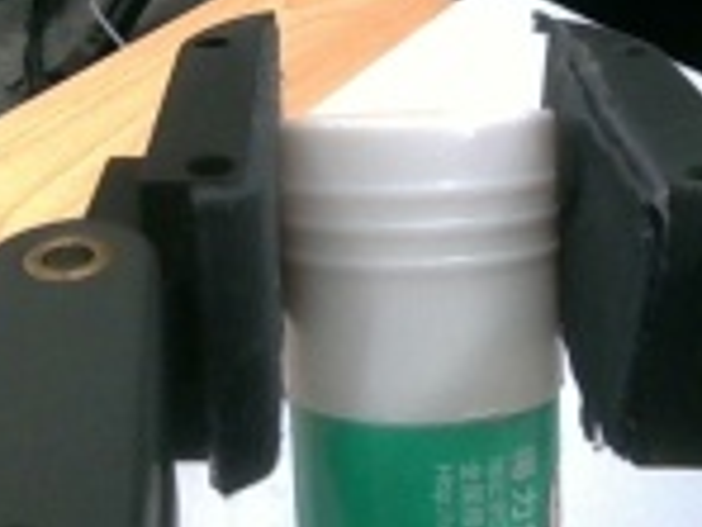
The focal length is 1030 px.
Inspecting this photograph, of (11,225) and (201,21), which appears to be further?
(201,21)

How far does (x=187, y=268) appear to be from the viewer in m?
0.08

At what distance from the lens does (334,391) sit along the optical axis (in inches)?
4.03

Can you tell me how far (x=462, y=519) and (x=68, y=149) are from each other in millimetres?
332

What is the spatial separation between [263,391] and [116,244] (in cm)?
1.8

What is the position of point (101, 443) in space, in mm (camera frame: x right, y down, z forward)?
(-15, 11, 61)

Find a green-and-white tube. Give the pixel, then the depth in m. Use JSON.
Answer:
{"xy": [429, 515], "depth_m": 0.102}

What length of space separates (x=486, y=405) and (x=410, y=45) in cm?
36.4

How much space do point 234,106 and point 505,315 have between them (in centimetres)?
3.3

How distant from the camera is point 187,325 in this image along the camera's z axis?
85 mm

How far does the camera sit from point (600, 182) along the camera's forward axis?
0.09 m

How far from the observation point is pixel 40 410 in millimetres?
63

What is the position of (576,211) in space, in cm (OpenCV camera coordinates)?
(2.2, -0.5, 10.0)

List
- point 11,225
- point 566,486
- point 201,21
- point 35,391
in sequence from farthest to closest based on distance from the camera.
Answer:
point 201,21, point 11,225, point 566,486, point 35,391

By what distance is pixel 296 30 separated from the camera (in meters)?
0.48

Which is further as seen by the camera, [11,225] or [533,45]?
[533,45]

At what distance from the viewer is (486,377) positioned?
0.10 m

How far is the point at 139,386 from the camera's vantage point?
6.6cm
